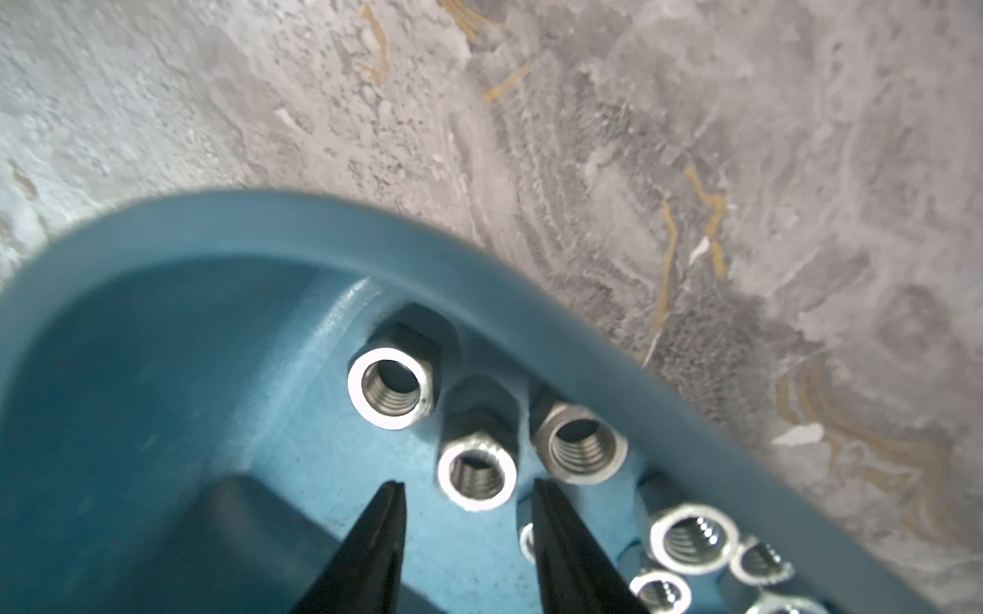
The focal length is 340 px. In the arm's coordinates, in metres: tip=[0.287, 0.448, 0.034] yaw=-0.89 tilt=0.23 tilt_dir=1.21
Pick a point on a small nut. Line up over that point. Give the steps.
Small nut: at (476, 463)
Where the gripper would land: (475, 491)
Gap right in the picture ≈ 0.000 m
Gap up in the picture ≈ 0.004 m
Picture right, in the arm's axes = (cos(yaw), sin(yaw)) = (cos(-0.89), sin(-0.89)) = (0.629, -0.777)
Picture up, in the arm's axes = (-sin(yaw), cos(yaw)) = (0.777, 0.629)
Move = gap right * picture right + gap up * picture up = 0.000 * (0.629, -0.777) + 0.004 * (0.777, 0.629) = (0.003, 0.003) m
New position = tip + move = (0.287, 0.448) + (0.003, 0.003) = (0.290, 0.451) m
Length of the move = sqrt(0.003^2 + 0.003^2) = 0.004 m
Lined up to begin with (within 0.02 m)? 0.004 < 0.02, so yes
